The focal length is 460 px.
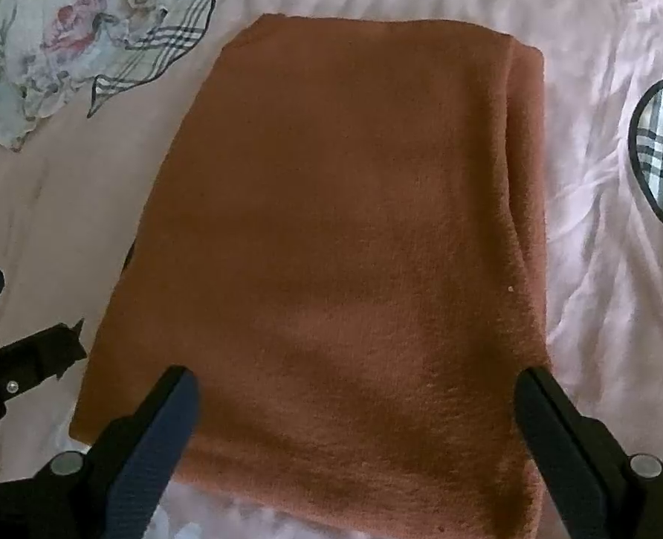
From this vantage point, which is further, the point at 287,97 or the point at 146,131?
the point at 146,131

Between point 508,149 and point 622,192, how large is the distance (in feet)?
0.273

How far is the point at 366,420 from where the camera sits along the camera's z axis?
171 mm

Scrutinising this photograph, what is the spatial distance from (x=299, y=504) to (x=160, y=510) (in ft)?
0.306

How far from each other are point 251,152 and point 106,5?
1.363 feet

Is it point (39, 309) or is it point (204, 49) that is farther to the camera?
point (204, 49)

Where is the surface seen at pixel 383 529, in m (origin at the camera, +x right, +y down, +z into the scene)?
(0.019, 0.099, 0.153)

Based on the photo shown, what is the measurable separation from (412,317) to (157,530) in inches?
6.83

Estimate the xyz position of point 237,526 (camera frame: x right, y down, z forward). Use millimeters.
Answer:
(-47, 125, 193)

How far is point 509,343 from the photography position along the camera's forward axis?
160 millimetres

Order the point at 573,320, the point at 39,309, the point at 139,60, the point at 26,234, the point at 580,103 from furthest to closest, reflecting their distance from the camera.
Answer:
the point at 139,60 → the point at 26,234 → the point at 39,309 → the point at 580,103 → the point at 573,320

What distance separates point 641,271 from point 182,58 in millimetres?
439

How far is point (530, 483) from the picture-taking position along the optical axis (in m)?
0.136

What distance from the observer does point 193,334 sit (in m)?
0.215

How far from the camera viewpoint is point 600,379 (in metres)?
0.175

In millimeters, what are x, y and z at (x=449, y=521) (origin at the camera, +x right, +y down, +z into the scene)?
(41, 91, 142)

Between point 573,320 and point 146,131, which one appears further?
point 146,131

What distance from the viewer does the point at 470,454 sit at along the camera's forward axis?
0.151 m

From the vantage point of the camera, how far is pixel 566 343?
0.192m

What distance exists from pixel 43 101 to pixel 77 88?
0.169 feet

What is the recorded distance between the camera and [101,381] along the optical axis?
225 millimetres

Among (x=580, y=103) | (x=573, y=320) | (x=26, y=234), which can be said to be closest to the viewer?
(x=573, y=320)

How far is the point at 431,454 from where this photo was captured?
156 millimetres
